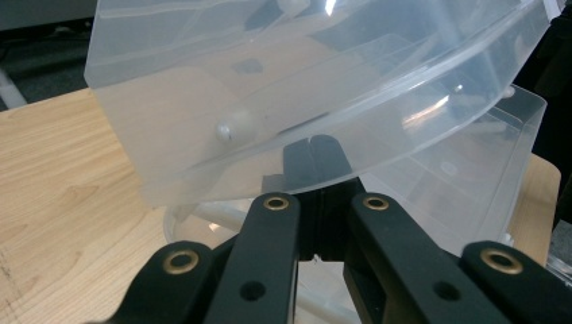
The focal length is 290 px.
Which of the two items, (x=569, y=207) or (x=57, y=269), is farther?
(x=569, y=207)

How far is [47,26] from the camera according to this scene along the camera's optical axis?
64.10 inches

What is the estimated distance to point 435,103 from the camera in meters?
0.08

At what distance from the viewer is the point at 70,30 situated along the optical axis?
174.1 centimetres

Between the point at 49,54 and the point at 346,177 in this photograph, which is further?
the point at 49,54

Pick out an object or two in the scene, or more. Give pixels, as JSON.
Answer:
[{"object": "lid", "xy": [270, 81]}]

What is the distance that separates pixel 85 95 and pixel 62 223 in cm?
21.3

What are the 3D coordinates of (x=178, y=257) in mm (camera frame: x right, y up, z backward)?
(-22, -20, -60)

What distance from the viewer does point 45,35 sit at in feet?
5.38

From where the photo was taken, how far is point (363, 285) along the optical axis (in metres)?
0.08

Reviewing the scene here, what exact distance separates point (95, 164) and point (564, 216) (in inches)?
24.18

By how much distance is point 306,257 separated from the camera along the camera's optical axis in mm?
92

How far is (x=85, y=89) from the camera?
0.42 m

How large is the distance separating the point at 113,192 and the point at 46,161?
3.57 inches

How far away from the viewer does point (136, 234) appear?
0.28 metres

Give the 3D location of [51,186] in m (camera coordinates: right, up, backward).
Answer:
(-0.244, -0.027, -0.303)

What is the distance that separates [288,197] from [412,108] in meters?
0.04

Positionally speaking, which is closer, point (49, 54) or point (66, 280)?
point (66, 280)
